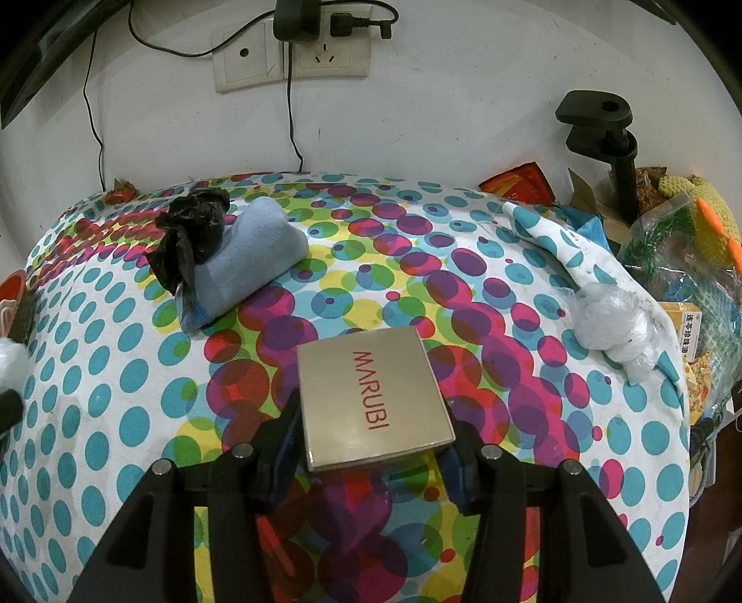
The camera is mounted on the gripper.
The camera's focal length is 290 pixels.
If you counted objects on each side of the photo's vertical midline, which side's count, left or right, would include the polka-dot cloth at pixel <189, 394>? Left.
If we cropped this photo down to only its right half, would the black plastic bag at pixel <191, 225> still be in it? No.
